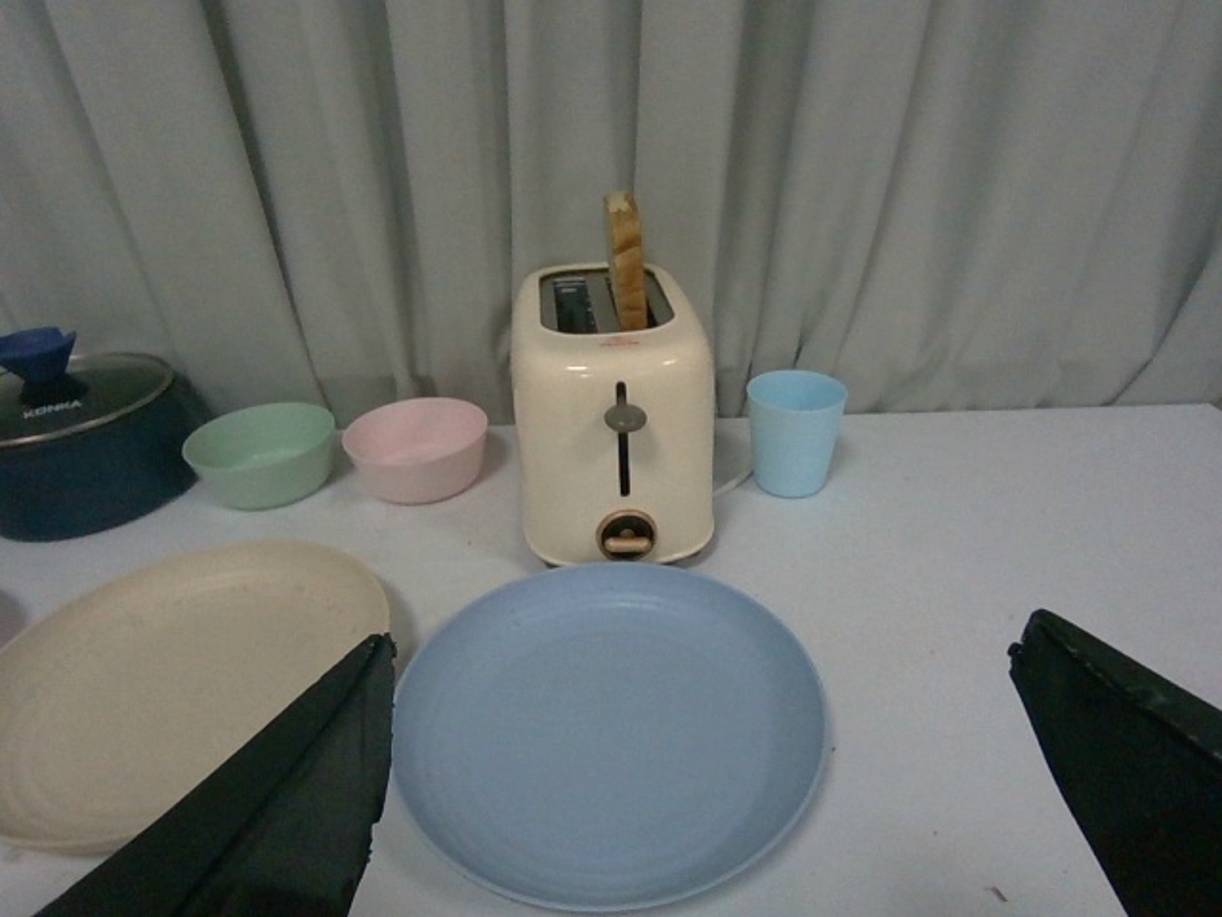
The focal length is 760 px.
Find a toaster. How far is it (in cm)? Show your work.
Location: (613, 402)
Edge pixels: (517, 415), (713, 411)
Span in the image = sqrt((713 - 517)**2 + (415 - 411)**2) = 196 px
True span ~ 12.5 cm
Depth = focal length * true span / span in the image = 760 * 12.5 / 196 = 48.5 cm
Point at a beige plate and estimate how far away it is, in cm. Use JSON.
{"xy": [155, 673], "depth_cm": 45.6}
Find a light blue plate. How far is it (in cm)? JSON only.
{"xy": [613, 725], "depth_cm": 41.4}
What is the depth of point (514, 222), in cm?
60.5
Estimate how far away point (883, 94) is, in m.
0.555
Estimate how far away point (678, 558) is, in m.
0.525
